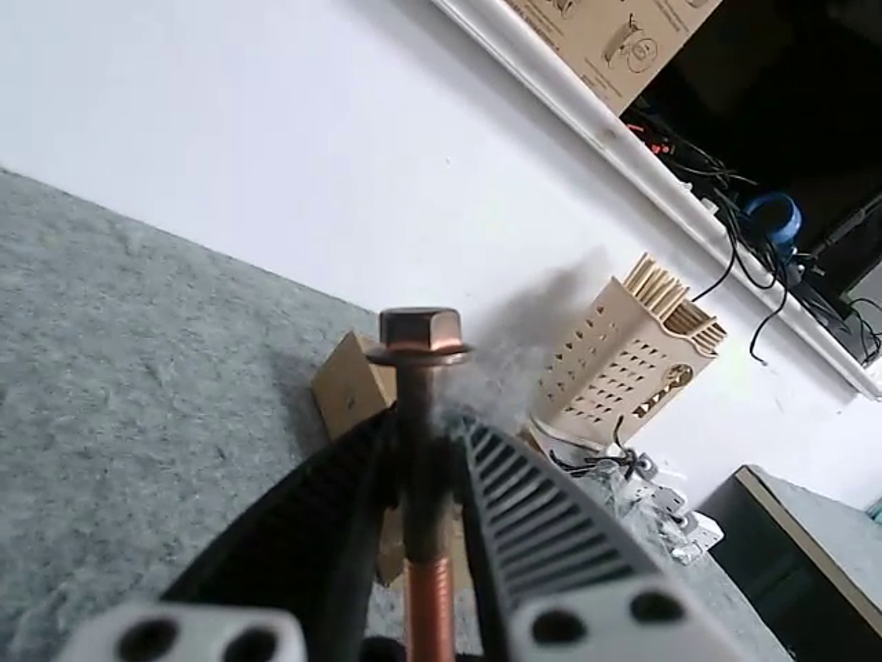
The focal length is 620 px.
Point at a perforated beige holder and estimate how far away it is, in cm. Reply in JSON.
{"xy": [641, 344], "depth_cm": 55.7}
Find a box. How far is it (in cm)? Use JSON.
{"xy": [616, 42], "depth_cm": 52.7}
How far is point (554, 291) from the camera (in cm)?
65.0
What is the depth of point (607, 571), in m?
0.087
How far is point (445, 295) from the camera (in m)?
0.594
